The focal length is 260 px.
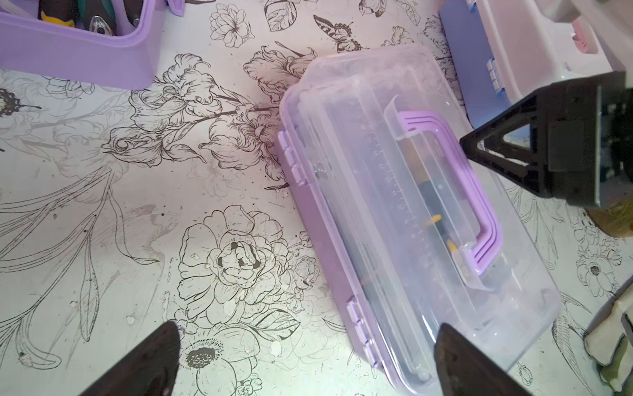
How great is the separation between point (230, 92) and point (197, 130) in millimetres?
61

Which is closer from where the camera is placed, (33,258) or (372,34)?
(33,258)

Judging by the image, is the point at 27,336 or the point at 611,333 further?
the point at 611,333

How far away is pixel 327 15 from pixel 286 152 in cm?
28.2

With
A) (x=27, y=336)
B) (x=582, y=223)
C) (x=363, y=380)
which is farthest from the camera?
(x=582, y=223)

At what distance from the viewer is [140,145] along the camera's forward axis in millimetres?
258

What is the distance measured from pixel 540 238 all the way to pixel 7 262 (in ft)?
2.107

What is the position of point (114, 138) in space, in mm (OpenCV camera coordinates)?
(-200, -55, 251)

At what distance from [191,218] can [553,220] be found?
55.7 centimetres

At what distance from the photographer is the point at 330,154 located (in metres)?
0.207

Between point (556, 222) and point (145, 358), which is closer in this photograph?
point (145, 358)

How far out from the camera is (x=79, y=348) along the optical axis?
8.06 inches

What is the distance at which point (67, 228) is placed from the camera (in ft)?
0.724

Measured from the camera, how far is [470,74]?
43.2 centimetres

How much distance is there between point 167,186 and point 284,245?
0.131 m

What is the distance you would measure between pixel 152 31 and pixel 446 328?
1.031 ft

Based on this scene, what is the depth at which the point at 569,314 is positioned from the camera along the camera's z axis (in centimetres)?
40.6

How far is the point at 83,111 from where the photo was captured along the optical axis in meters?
0.247

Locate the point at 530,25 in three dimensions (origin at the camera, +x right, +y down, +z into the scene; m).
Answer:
(0.291, -0.220, 0.358)

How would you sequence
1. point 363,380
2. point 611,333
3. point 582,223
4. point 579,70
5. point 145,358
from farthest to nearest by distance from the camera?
point 582,223 → point 611,333 → point 579,70 → point 363,380 → point 145,358

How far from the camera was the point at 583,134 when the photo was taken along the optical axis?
143 mm

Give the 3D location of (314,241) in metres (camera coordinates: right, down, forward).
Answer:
(-0.003, 0.044, 0.287)

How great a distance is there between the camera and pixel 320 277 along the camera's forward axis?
0.287 meters
